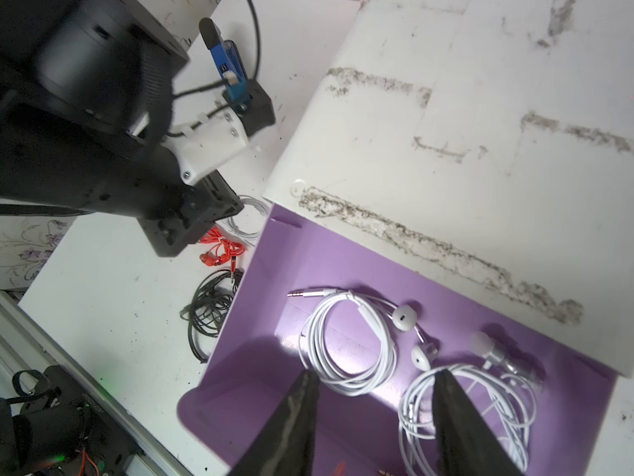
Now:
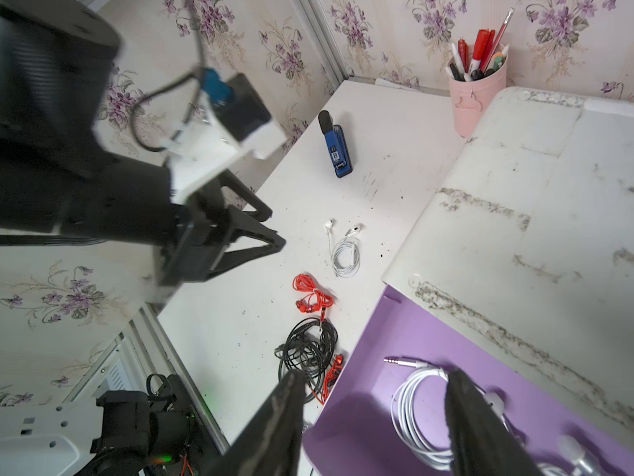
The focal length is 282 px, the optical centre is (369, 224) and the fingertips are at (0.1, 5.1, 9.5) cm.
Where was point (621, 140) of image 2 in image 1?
out of view
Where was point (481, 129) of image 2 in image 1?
out of view
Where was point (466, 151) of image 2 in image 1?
[358, 20]
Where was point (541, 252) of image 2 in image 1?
[444, 129]
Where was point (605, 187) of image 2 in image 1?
[512, 43]
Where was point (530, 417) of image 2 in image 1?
[443, 322]
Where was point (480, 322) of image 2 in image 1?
[375, 223]
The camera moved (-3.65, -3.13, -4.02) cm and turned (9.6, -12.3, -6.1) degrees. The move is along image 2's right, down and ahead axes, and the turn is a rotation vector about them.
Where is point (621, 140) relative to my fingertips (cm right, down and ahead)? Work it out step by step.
Same point in image 1: out of view, so can't triangulate
Depth by eye ~ 18.7 cm
Right of the camera ~ 16.7 cm
Down from the camera ~ -5.2 cm
Offset = (right, down, depth) - fingertips = (16.7, -5.2, 18.7) - (0.1, 5.1, 9.5) = (16.6, -10.3, 9.2) cm
Between the fingers? no
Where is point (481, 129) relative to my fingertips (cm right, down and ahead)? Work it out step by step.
Same point in image 1: out of view, so can't triangulate
Depth by eye ~ 23.6 cm
Right of the camera ~ 9.4 cm
Down from the camera ~ -7.4 cm
Offset = (right, down, depth) - fingertips = (9.4, -7.4, 23.6) - (0.1, 5.1, 9.5) = (9.3, -12.5, 14.1) cm
Between the fingers? no
